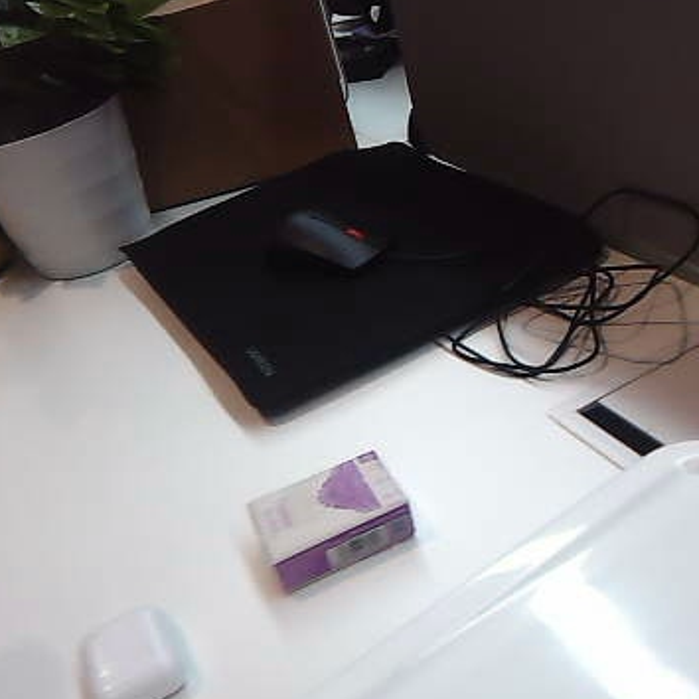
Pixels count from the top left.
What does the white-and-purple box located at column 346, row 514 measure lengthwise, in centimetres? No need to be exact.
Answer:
approximately 7 cm
